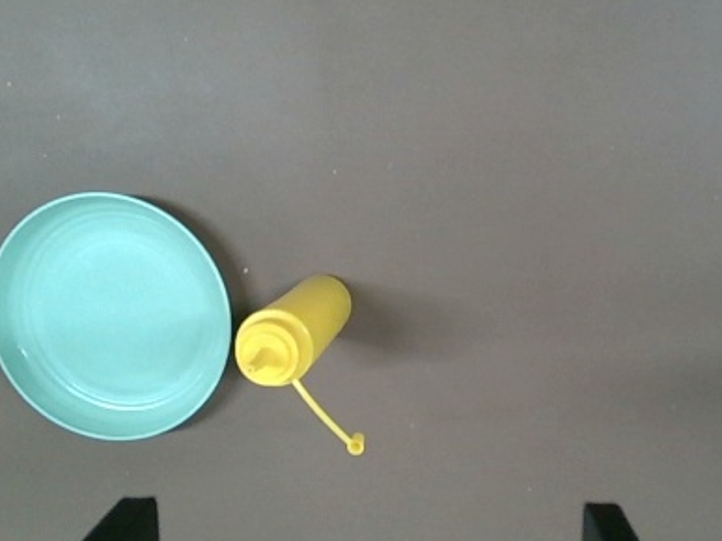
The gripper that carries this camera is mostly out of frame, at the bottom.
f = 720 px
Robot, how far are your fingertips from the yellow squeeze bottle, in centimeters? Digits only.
26.5
